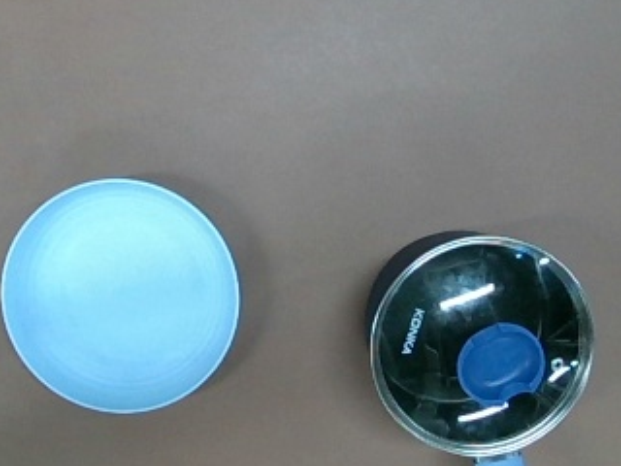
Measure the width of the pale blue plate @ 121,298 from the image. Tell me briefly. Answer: Probably around 7.6 inches.
